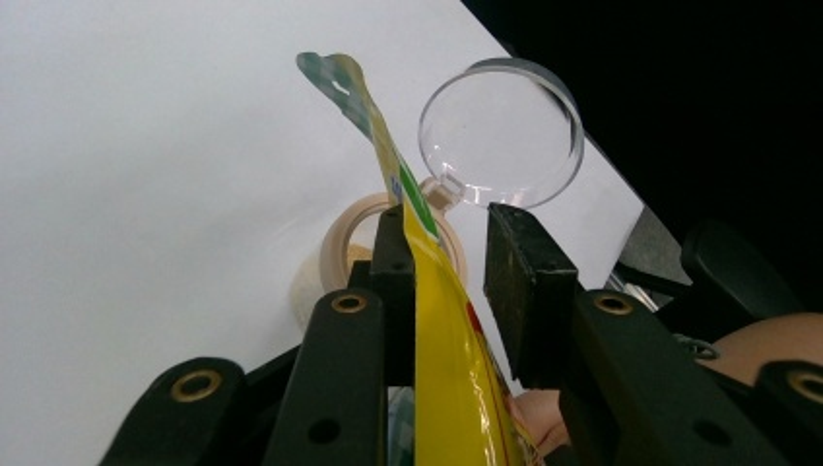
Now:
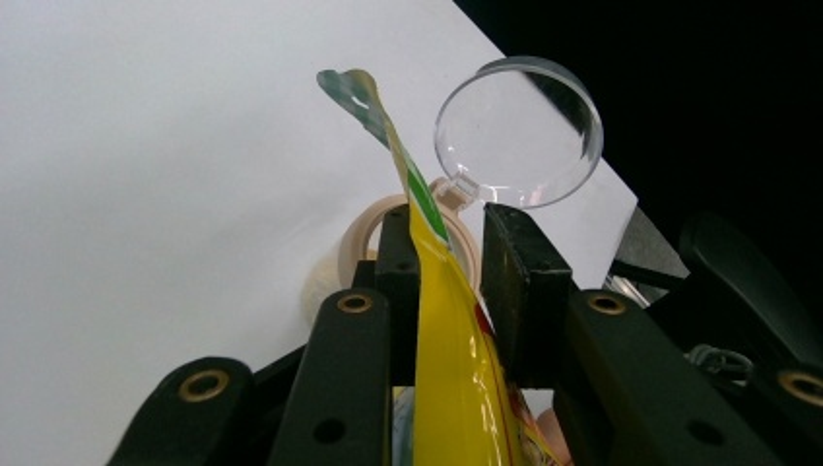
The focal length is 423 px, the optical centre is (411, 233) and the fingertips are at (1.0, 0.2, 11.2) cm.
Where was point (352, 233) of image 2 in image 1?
[334, 231]
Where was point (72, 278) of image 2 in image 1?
[69, 269]
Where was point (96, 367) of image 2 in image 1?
[91, 361]
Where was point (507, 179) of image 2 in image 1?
[491, 180]
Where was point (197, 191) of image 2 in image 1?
[193, 184]
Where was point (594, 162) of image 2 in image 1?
[577, 164]
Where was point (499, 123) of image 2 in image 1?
[484, 123]
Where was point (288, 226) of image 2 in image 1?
[279, 221]
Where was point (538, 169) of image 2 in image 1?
[523, 171]
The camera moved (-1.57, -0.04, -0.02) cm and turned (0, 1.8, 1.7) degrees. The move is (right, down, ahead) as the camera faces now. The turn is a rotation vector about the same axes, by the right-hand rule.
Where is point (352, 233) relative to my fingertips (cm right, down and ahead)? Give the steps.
Match in image 1: (334, 231)
Lens distortion: small
Corrected for the turn = (334, 231) rotated by (0, -1.8, -1.7) degrees = (320, 233)
Shift in x = 320 - 352 = -32 px
Pixels from centre = 320 - 411 = -91 px
Depth = (focal length * move right - pixels from centre * move ahead) / shift = (423 * (-1.57) - (-91) * (-0.02)) / (-32) = (-664.11 - 1.82) / (-32) = -665.93 / (-32) = 20.8 cm
Right of the camera = (x - centre x) * depth / focal length = (352 - 411) * 20.8 / 423 = -2.9 cm
Down from the camera = (y - centre y) * depth / focal length = (233 - 233) * 20.8 / 423 = 0.0 cm
Offset = (right, down, depth) - fingertips = (-2.9, 0.0, 20.8) - (1.0, 0.2, 11.2) = (-3.9, -0.2, 9.6) cm
Between the fingers? no
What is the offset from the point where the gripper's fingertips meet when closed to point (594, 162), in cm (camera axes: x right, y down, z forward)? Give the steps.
Match in image 1: (577, 164)
Lens distortion: small
Corrected for the turn = (577, 164) rotated by (0, -1.8, -1.7) degrees = (560, 160)
Shift in x = 560 - 594 = -34 px
Pixels from centre = 560 - 411 = 149 px
Depth = (focal length * move right - pixels from centre * move ahead) / shift = (423 * (-1.57) - 149 * (-0.02)) / (-34) = (-664.11 - (-2.98)) / (-34) = -661.13 / (-34) = 19.4 cm
Right of the camera = (x - centre x) * depth / focal length = (594 - 411) * 19.4 / 423 = 8.4 cm
Down from the camera = (y - centre y) * depth / focal length = (162 - 233) * 19.4 / 423 = -3.3 cm
Offset = (right, down, depth) - fingertips = (8.4, -3.3, 19.4) - (1.0, 0.2, 11.2) = (7.4, -3.5, 8.2) cm
Between the fingers? no
